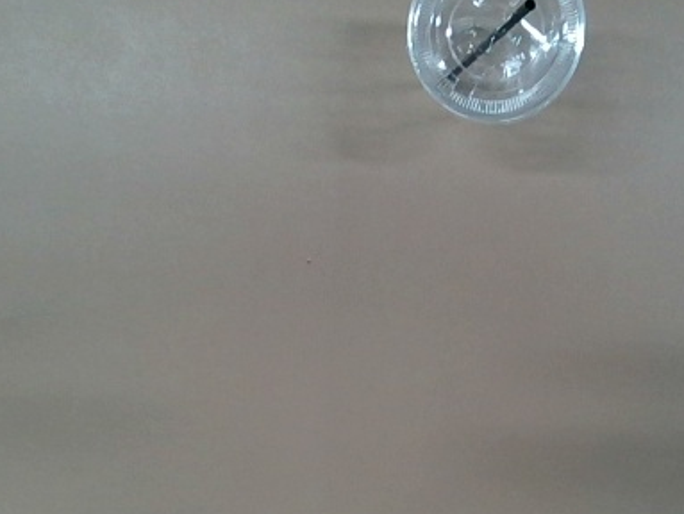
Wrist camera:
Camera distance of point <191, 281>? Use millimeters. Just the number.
578

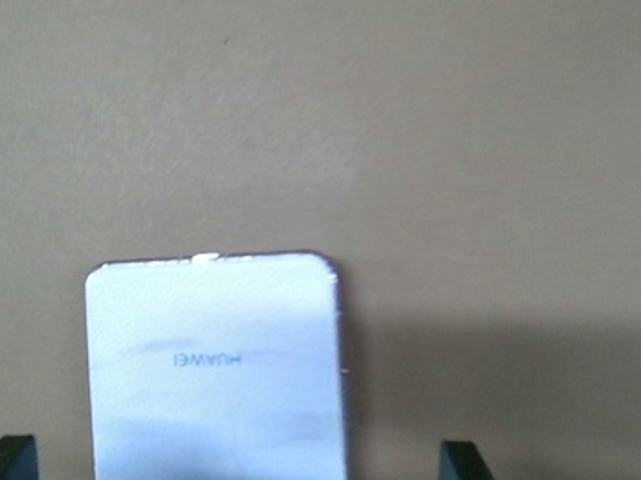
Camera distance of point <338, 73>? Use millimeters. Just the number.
209

